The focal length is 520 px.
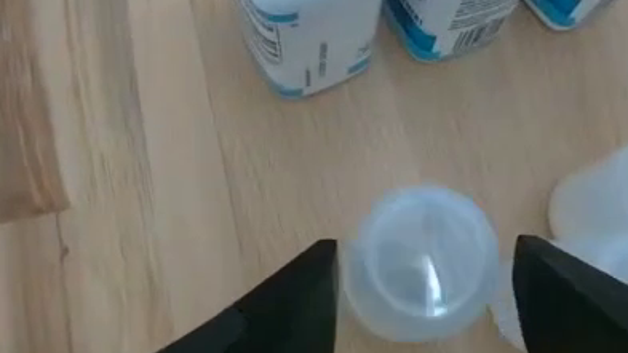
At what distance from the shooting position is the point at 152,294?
1.009 ft

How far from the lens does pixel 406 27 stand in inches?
6.58

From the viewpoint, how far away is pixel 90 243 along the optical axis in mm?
315

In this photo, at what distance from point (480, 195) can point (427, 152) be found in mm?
23

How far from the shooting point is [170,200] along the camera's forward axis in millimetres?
320

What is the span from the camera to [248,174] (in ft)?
0.56

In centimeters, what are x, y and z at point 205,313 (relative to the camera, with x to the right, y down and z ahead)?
(-6.0, 7.8, 30.4)

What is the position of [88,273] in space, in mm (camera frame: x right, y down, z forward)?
(-126, 55, 311)

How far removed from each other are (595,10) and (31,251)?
1.018ft

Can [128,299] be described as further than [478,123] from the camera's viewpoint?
Yes

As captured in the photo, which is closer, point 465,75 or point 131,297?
point 465,75

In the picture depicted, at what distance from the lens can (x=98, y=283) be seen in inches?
12.19

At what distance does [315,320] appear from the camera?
3.31 inches

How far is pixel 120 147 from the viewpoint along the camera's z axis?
1.078 ft

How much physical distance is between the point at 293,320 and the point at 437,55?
0.12 meters

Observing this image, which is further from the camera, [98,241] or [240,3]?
[98,241]

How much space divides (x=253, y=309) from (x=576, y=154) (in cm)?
14.1
